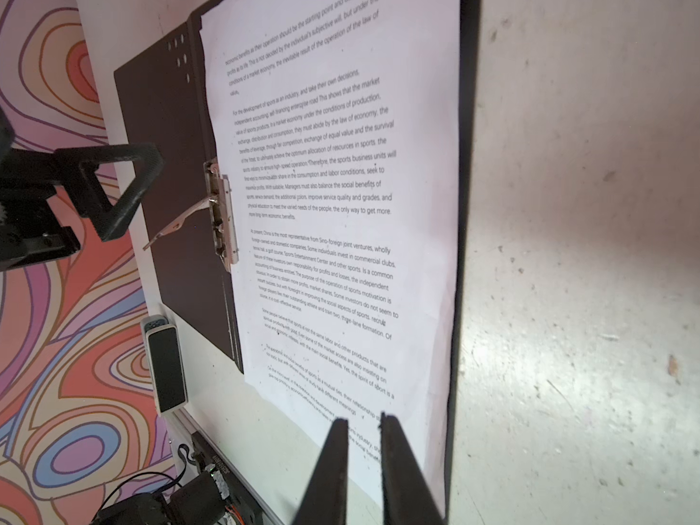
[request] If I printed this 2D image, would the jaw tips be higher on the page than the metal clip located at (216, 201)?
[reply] No.
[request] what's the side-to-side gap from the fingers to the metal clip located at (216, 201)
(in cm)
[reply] 12.9 cm to the left.
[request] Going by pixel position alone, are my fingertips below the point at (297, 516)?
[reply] No.
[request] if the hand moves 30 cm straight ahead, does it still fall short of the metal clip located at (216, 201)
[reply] No.
